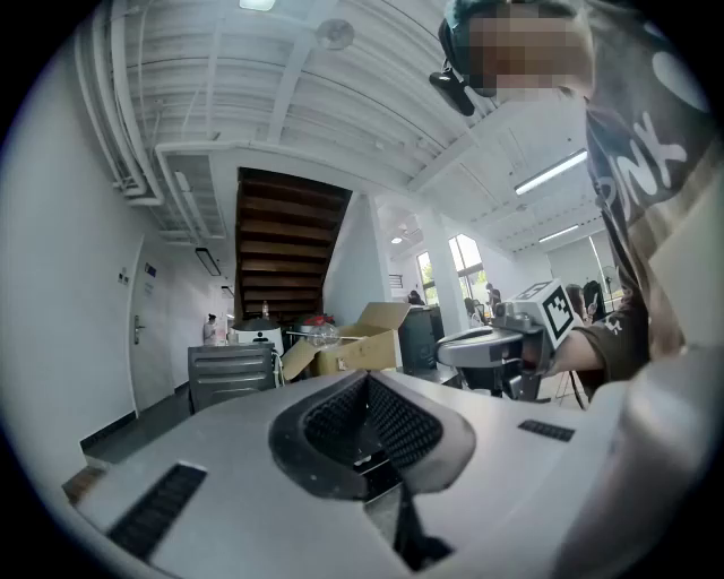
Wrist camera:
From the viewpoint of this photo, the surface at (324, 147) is 134.4 centimeters away.
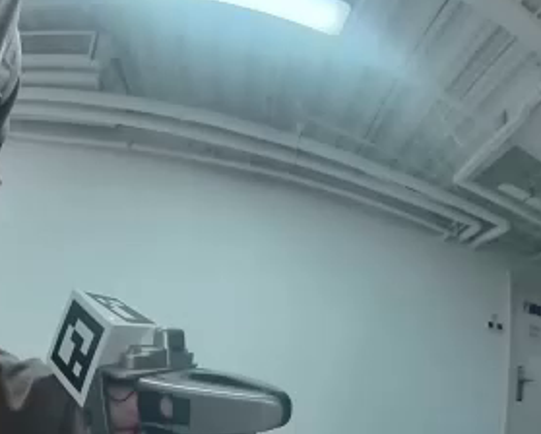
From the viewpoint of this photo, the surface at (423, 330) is 185.9 centimeters away.
